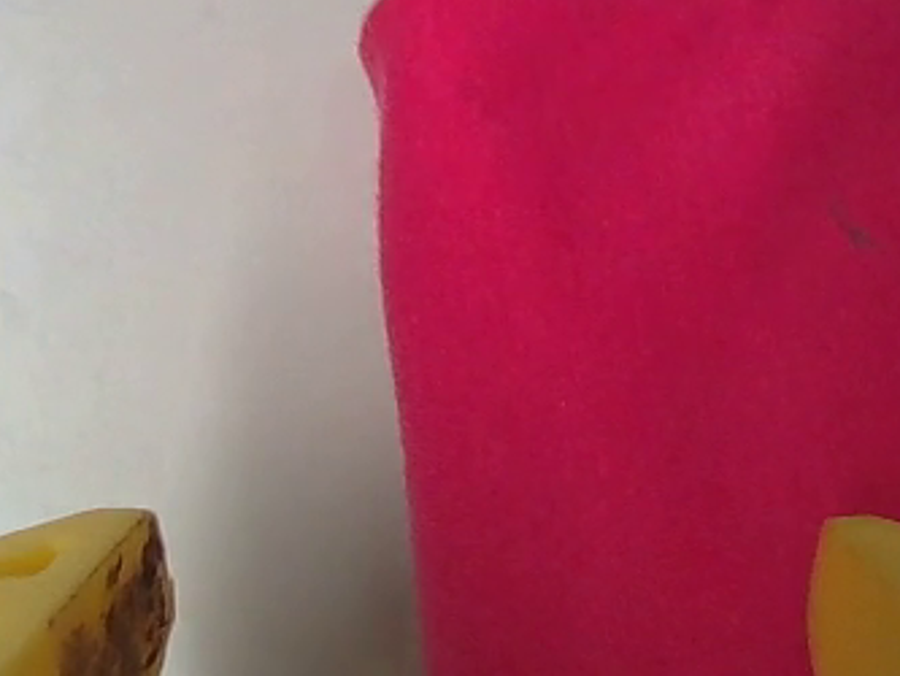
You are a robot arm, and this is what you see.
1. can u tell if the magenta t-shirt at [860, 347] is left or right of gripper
right
